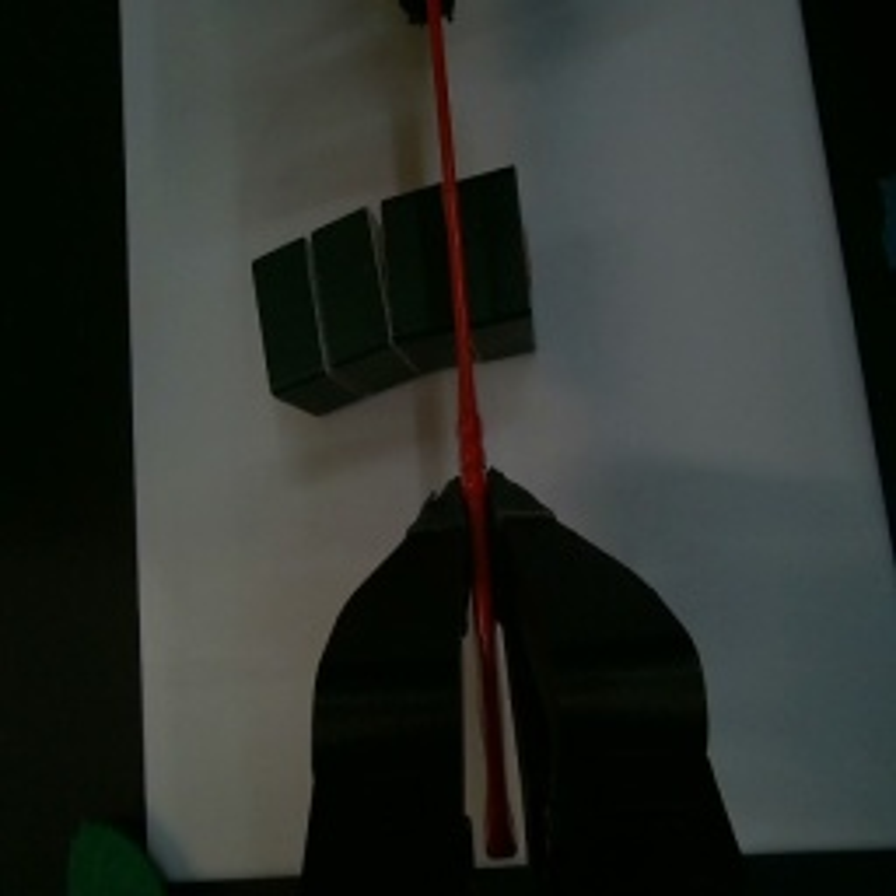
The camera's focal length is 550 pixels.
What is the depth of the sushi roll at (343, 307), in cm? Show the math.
Real size ≈ 2.1 cm
Edges: (321, 314), (382, 297)
Size in the image = sqrt((382 - 321)^2 + (314 - 297)^2) = 63 px
Distance from the camera = focal length * real size / size in the image = 550 * 2.1 / 63 = 18.3 cm
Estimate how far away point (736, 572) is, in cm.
18.3
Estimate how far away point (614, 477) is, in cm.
19.3
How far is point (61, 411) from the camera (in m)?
0.24
